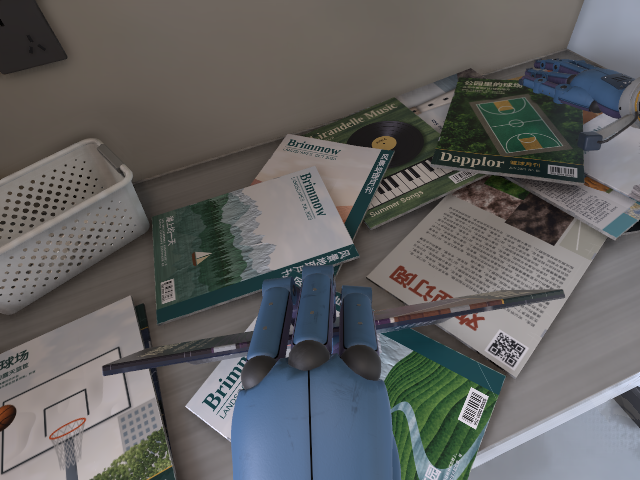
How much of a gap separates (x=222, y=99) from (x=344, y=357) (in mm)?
622

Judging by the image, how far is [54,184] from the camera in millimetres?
632

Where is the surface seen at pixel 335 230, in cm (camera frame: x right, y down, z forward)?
(2.3, -1.4, 58.3)

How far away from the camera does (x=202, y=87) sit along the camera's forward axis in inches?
25.74

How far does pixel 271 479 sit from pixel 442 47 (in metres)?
0.819

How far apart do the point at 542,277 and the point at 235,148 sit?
557 mm

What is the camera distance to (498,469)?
1021 millimetres

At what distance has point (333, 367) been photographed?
0.497 ft

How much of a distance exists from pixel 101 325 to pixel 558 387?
21.75 inches

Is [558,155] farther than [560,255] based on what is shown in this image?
Yes

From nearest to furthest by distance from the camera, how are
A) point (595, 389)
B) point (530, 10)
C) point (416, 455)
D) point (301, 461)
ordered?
point (301, 461)
point (416, 455)
point (595, 389)
point (530, 10)

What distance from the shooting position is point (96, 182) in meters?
0.674

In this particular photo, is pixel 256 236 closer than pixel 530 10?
Yes

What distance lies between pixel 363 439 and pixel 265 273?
0.419m

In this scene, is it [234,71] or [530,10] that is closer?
[234,71]

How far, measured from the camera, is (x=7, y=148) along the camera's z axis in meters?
0.609

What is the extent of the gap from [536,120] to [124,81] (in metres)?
0.671

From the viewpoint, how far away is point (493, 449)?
43.3 cm

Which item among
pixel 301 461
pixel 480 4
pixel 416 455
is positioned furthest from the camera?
pixel 480 4

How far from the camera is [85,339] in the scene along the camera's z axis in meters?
0.508

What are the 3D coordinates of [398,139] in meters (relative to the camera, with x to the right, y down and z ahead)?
(0.140, -0.180, 0.708)

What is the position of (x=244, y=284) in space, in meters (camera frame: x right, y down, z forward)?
(-0.103, 0.061, 0.543)

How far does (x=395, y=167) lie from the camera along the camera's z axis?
2.173 ft
